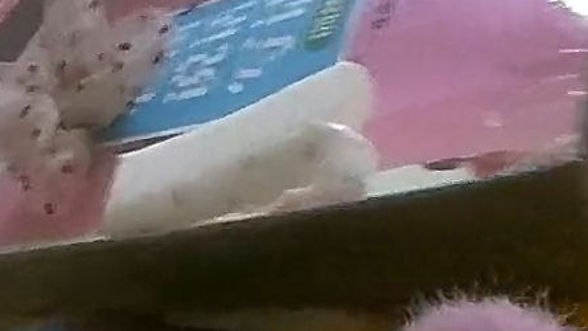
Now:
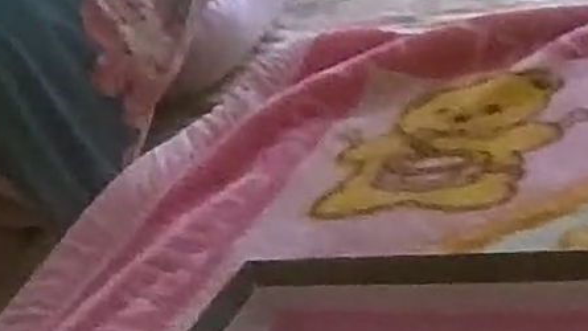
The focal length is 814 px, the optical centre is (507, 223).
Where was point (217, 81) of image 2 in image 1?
out of view
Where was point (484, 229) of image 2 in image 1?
out of view
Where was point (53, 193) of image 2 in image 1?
out of view
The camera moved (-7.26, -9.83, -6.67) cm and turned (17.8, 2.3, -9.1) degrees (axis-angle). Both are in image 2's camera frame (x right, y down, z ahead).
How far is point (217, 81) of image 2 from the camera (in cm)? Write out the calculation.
Match in image 1: out of view, so can't triangulate
Estimated depth: about 85.8 cm
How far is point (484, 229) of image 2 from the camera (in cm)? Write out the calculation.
Match in image 1: out of view, so can't triangulate
Estimated depth: about 52.2 cm
